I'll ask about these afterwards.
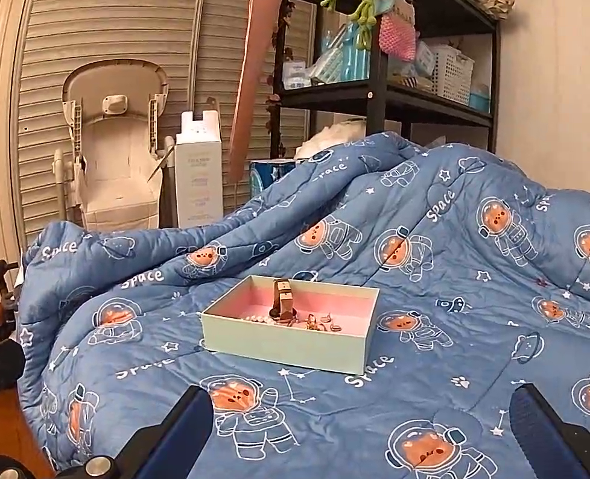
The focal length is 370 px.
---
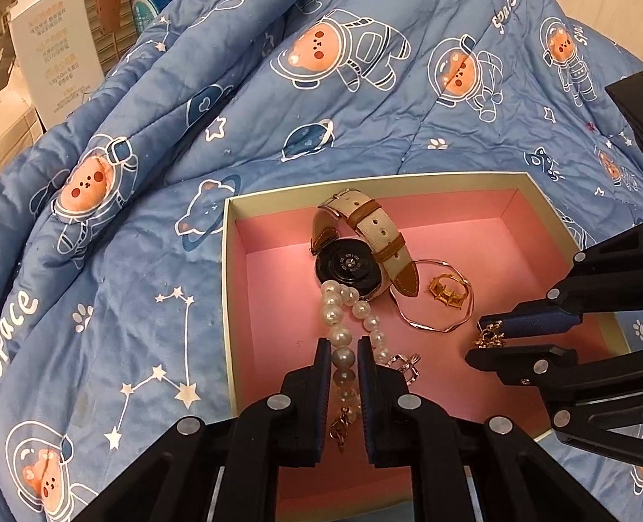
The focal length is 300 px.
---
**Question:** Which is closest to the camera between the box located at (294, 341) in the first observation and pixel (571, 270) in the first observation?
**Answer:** the box located at (294, 341) in the first observation

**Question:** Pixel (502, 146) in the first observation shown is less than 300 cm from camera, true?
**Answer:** yes

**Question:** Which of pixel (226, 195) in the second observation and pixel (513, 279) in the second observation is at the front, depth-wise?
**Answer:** pixel (513, 279) in the second observation

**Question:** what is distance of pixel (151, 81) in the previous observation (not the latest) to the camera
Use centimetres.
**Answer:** 145.6 cm

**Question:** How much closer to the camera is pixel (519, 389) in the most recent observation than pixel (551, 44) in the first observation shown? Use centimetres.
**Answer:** 96.6 cm

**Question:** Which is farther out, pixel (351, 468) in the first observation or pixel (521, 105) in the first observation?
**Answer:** pixel (521, 105) in the first observation

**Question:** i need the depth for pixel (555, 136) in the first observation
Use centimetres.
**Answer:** 117.6 cm

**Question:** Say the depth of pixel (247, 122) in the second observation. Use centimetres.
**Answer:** 21.0 cm

